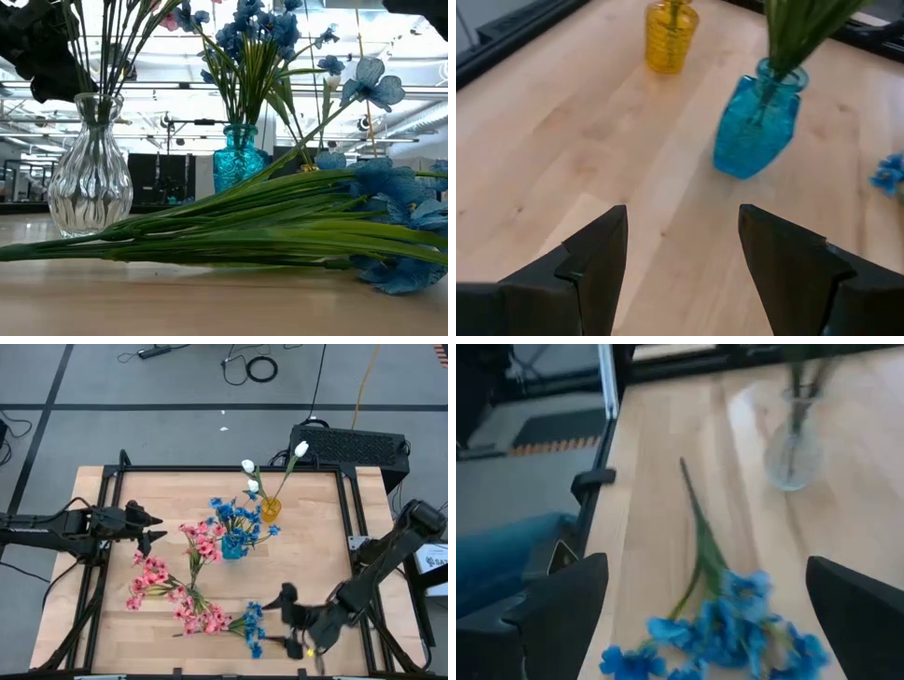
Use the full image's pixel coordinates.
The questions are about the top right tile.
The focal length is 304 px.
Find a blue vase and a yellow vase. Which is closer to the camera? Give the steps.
Blue vase: at (754, 131), depth ≈ 29.2 cm
Yellow vase: at (667, 34), depth ≈ 41.3 cm
Depths: 29.2 < 41.3
Closer to the camera: blue vase
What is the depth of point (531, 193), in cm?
30.6
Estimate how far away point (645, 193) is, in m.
0.325
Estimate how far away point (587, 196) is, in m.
0.313
